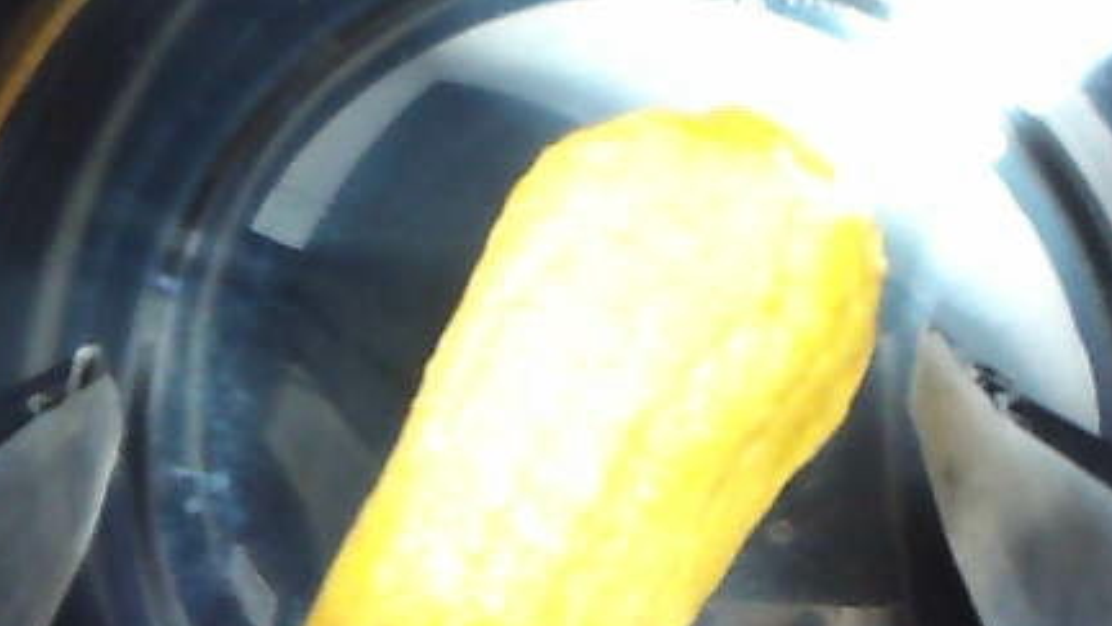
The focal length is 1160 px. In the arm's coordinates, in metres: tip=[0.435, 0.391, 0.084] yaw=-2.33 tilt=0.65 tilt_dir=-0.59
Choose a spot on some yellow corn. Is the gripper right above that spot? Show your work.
Yellow corn: pixel (606, 392)
Going straight down, the gripper lands at: (524, 383)
Error right in the picture ≈ 0.011 m
Error up in the picture ≈ -0.003 m
Picture right, in the arm's axes = (cos(yaw), sin(yaw)) = (cos(-2.33), sin(-2.33)) = (-0.688, -0.725)
Picture up, in the arm's axes = (-sin(yaw), cos(yaw)) = (0.725, -0.688)
Move = error right · picture right + error up · picture up = 0.011 · (-0.688, -0.725) + (-0.003) · (0.725, -0.688) = (-0.010, -0.006) m
Target = tip + move = (0.435, 0.391) + (-0.010, -0.006) = (0.425, 0.385) m
Distance to move = √((-0.010)² + (-0.006)²) = 0.012 m
Lined up (within 0.02 m)? 0.012 < 0.02, so yes
